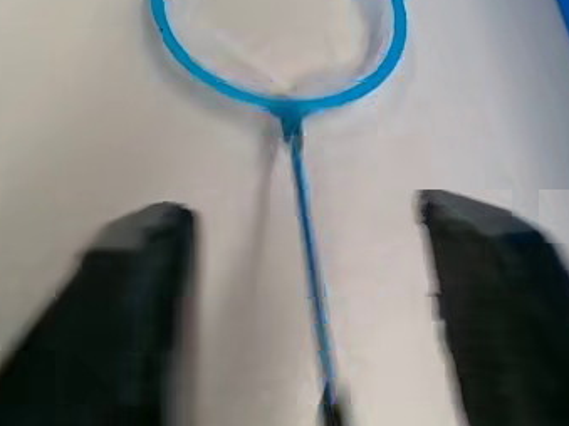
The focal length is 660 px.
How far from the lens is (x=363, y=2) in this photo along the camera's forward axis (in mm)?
193

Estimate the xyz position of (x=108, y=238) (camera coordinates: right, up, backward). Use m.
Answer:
(-0.021, -0.003, -0.079)

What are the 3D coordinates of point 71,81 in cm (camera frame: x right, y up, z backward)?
(-5.7, 3.5, -17.3)

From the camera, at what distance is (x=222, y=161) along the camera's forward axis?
170 mm

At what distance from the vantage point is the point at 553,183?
0.618 ft

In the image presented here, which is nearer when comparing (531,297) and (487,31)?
(531,297)

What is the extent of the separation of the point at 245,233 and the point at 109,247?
0.288ft

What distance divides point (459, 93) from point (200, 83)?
0.07 meters

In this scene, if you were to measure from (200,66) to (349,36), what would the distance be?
46 millimetres

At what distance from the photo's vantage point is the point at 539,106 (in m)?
0.20

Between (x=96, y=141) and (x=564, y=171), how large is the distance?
131 millimetres

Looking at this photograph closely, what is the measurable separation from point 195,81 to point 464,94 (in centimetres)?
7.8

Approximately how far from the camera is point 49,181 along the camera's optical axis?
164 mm

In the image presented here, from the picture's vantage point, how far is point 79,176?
165 mm

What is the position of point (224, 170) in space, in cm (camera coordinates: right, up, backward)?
(-1.6, 1.1, -16.9)

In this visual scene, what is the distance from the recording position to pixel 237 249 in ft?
0.53

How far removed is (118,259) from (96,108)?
0.11 meters

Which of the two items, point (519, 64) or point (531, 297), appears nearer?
point (531, 297)

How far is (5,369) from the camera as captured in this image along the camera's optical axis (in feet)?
0.21

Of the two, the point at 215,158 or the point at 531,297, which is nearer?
the point at 531,297

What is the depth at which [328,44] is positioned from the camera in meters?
0.19
